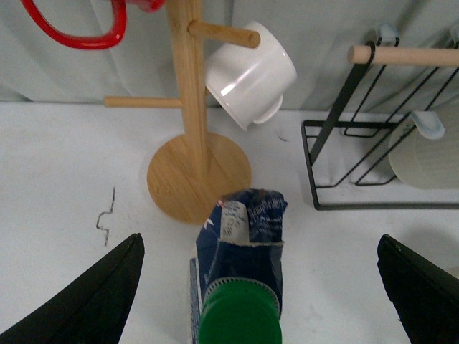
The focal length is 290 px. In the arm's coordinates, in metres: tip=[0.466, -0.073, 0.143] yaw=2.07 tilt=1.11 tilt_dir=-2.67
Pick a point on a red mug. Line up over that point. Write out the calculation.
Red mug: at (79, 29)
Where the gripper would land: (250, 246)
Offset right in the picture ≈ -0.152 m
Offset up in the picture ≈ 0.235 m
Picture right, in the arm's axes = (cos(yaw), sin(yaw)) = (cos(2.07), sin(2.07)) = (-0.479, 0.878)
Picture up, in the arm's axes = (-sin(yaw), cos(yaw)) = (-0.878, -0.479)
Move = offset right × picture right + offset up × picture up = -0.152 × (-0.479, 0.878) + 0.235 × (-0.878, -0.479) = (-0.134, -0.246) m
Target = tip + move = (0.466, -0.073) + (-0.134, -0.246) = (0.332, -0.319) m
Distance to move = √((-0.134)² + (-0.246)²) = 0.280 m
Already lined up (within 0.02 m)? 0.280 ≥ 0.02, so no
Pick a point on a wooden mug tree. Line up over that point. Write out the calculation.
Wooden mug tree: at (194, 143)
Where the gripper would land: (250, 246)
Offset right in the picture ≈ -0.034 m
Offset up in the picture ≈ 0.137 m
Picture right, in the arm's axes = (cos(yaw), sin(yaw)) = (cos(2.07), sin(2.07)) = (-0.479, 0.878)
Picture up, in the arm's axes = (-sin(yaw), cos(yaw)) = (-0.878, -0.479)
Move = offset right × picture right + offset up × picture up = -0.034 × (-0.479, 0.878) + 0.137 × (-0.878, -0.479) = (-0.104, -0.095) m
Target = tip + move = (0.466, -0.073) + (-0.104, -0.095) = (0.362, -0.168) m
Distance to move = √((-0.104)² + (-0.095)²) = 0.141 m
Already lined up (within 0.02 m)? 0.141 ≥ 0.02, so no
